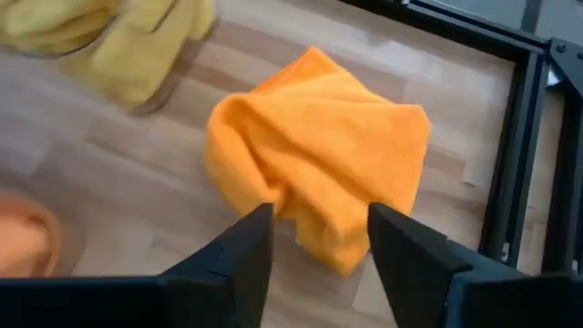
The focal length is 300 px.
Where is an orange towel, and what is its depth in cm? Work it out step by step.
Pixel: (316, 147)
Edge pixels: (227, 98), (411, 208)
Span in the image = √((411 - 227)² + (208 - 98)²) = 214 px
Real span ≈ 16.5 cm
Depth = focal length × real span / span in the image = 300 × 16.5 / 214 = 23.1 cm
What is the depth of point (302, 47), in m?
0.290
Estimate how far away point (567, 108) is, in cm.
27.9
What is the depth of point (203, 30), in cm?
27.4
